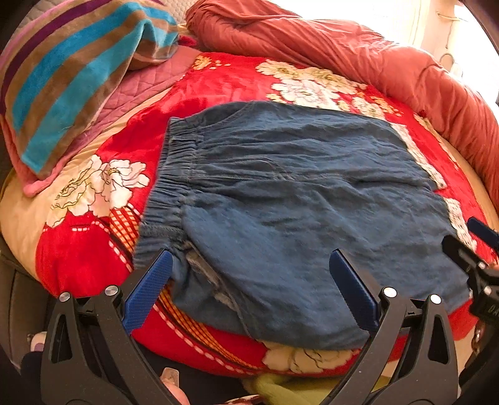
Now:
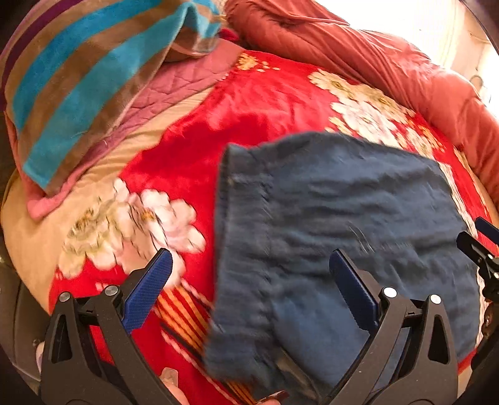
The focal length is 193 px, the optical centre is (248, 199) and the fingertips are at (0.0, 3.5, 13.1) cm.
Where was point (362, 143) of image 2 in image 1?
[293, 107]
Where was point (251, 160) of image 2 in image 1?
[185, 125]
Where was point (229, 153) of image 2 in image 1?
[170, 123]
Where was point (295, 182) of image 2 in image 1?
[220, 136]
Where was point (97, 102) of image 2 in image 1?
[79, 104]
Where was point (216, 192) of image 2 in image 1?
[161, 151]
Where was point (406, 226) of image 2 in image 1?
[336, 164]
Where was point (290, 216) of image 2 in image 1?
[211, 156]
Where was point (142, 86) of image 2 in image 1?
[112, 90]
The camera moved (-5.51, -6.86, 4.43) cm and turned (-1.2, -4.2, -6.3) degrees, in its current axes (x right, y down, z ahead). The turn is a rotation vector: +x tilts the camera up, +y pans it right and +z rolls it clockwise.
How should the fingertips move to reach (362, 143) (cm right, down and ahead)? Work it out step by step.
Same point in image 1: (293, 107)
Lens distortion: too large to triangulate
Depth ≈ 24.0 cm
Right of the camera ≈ 16.9 cm
Down from the camera ≈ -8.2 cm
Offset = (right, down, depth) - fingertips = (16.9, -8.2, 24.0) - (0.0, 3.5, 13.1) = (16.9, -11.7, 10.9) cm
Between the fingers? no
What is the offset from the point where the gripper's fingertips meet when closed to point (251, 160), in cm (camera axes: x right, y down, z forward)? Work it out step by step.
Same point in image 1: (185, 125)
Lens distortion: too large to triangulate
Depth ≈ 18.5 cm
Right of the camera = (x - centre x) · depth / focal length = (251 - 248) · 18.5 / 193 = 0.3 cm
Down from the camera = (y - centre y) · depth / focal length = (160 - 199) · 18.5 / 193 = -3.7 cm
Offset = (right, down, depth) - fingertips = (0.3, -3.7, 18.5) - (0.0, 3.5, 13.1) = (0.3, -7.2, 5.4) cm
Between the fingers? no
